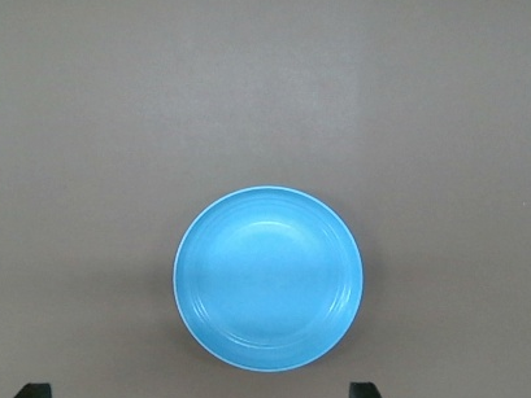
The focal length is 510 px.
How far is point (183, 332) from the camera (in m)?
0.557
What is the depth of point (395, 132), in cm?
53.2
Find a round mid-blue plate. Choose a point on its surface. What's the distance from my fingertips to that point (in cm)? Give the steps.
Where the fingertips would meet: at (202, 393), depth ≈ 16.4 cm
Round mid-blue plate: at (269, 266), depth ≈ 53.9 cm
Forward = object depth - fingertip depth = 53.9 - 16.4 = 37.5 cm
Right of the fingertips ≈ 4.8 cm
Down from the fingertips ≈ 0.5 cm
Straight-line distance = sqrt(forward^2 + right^2 + down^2) = sqrt(37.5^2 + 4.8^2 + 0.5^2) = 37.8 cm
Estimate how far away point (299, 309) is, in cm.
54.0
